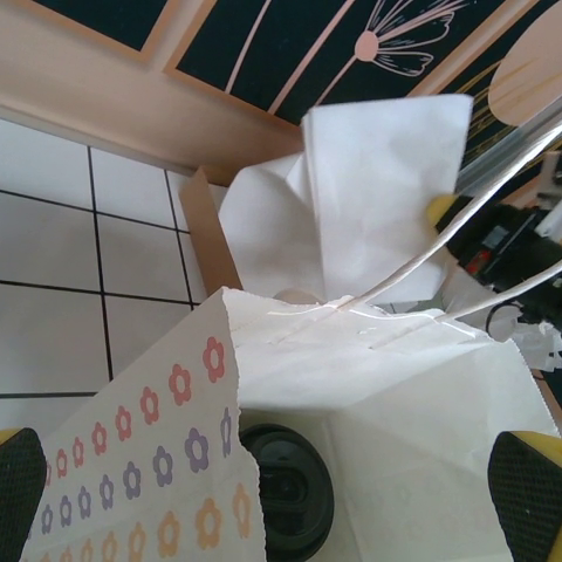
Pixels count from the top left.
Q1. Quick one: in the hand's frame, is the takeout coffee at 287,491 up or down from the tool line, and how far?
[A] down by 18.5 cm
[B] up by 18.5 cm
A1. [A]

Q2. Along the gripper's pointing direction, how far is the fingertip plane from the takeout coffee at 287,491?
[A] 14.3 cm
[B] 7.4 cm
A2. [A]

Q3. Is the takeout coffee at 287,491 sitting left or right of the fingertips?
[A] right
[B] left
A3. [A]

